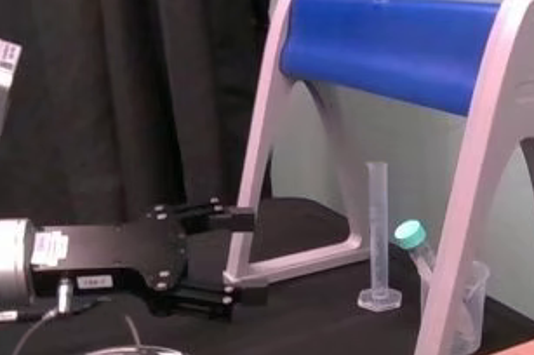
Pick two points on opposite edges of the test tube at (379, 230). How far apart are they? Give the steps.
Physical size ≈ 13.5 cm
Opposite edges: (379, 162), (379, 310)
Size in the image = 310 - 162 = 148 px
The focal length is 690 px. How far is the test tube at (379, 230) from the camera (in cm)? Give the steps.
Distance = focal length * physical size / size in the image = 690 * 13.5 / 148 = 62.9 cm
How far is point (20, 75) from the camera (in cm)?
115.5
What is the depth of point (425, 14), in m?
0.45
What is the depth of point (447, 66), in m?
0.43
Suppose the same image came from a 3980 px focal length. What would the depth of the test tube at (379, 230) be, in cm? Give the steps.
Distance = focal length * physical size / size in the image = 3980 * 13.5 / 148 = 363.0 cm
